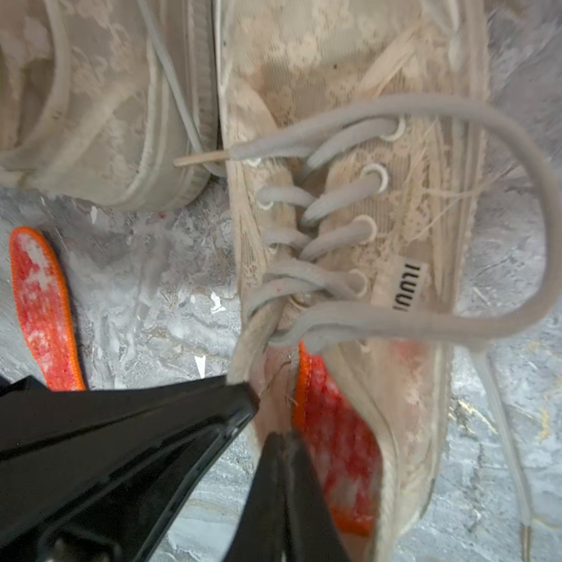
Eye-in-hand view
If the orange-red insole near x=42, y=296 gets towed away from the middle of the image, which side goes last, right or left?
Right.
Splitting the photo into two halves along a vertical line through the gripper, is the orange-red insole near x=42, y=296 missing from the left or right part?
Right.
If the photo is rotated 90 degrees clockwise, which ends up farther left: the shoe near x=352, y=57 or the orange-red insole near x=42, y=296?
The orange-red insole.
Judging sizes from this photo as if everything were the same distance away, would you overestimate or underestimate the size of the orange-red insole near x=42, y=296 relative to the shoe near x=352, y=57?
Underestimate.
